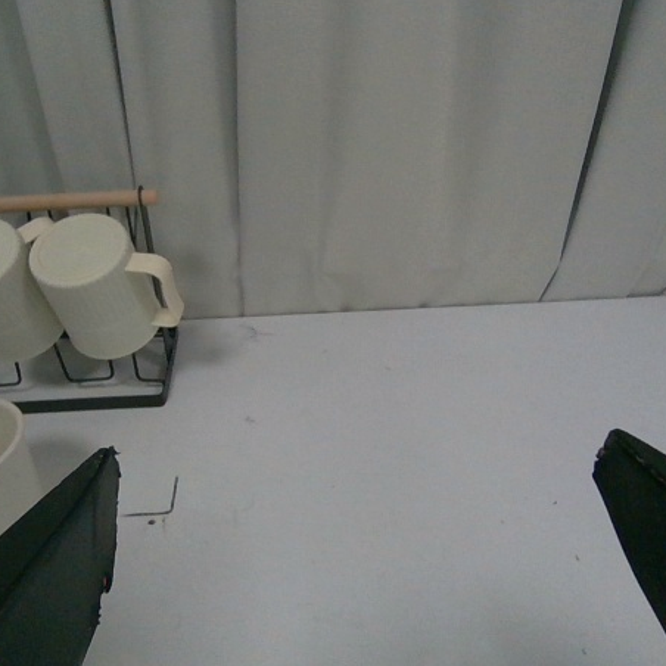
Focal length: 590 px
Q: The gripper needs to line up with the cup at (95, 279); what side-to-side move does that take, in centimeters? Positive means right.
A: -14.7
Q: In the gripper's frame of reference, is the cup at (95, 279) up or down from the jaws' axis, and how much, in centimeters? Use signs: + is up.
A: -11.7
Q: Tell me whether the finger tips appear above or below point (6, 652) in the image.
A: above
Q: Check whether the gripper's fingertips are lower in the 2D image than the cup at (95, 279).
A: yes
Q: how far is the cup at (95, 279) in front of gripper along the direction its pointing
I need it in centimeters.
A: 30.5
